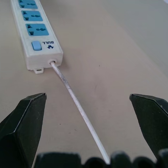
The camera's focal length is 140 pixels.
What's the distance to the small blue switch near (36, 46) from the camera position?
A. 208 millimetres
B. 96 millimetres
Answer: A
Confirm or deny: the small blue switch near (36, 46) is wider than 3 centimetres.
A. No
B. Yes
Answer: A
